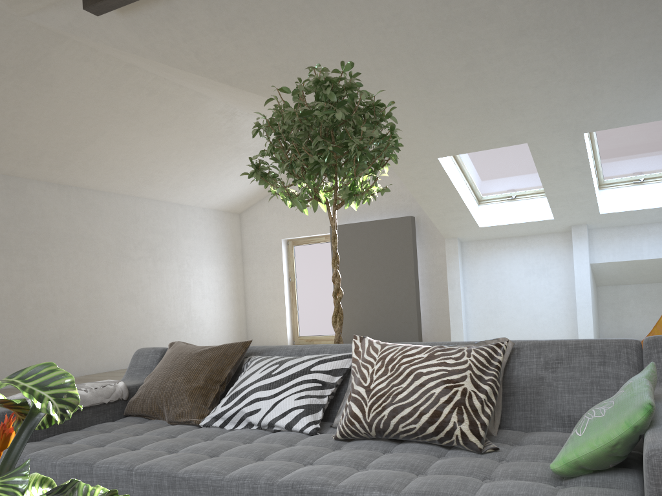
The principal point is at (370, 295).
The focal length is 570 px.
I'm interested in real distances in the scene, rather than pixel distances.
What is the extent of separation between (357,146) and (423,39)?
3.05 m

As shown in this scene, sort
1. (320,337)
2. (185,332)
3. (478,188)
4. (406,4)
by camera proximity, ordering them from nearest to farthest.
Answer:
1. (406,4)
2. (478,188)
3. (185,332)
4. (320,337)

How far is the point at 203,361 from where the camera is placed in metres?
2.41

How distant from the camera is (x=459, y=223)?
8.30 m

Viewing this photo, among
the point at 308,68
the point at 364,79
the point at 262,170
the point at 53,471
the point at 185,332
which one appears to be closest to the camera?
the point at 53,471

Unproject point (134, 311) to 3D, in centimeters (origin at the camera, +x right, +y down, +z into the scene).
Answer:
(-380, 26, 925)

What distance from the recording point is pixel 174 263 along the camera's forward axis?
10074 mm

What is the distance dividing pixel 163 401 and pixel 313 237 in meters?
9.02

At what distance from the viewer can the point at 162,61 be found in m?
5.72

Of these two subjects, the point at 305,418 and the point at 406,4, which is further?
the point at 406,4

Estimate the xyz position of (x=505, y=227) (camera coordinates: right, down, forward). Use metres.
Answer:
(1.94, -0.98, 8.29)

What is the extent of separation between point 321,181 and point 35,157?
20.8 ft

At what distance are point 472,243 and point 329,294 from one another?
135 inches

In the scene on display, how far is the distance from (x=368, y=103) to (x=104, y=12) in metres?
3.43

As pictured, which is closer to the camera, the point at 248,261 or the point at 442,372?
the point at 442,372

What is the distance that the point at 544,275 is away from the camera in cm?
836

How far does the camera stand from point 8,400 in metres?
0.76

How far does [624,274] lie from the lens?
8321 mm

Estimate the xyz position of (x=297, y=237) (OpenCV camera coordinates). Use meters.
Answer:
(-1.43, -1.14, 11.21)

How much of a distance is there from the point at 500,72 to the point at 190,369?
4311mm

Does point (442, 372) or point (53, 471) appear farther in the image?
point (53, 471)

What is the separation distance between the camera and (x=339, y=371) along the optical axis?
2.20 metres

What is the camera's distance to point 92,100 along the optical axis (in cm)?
681
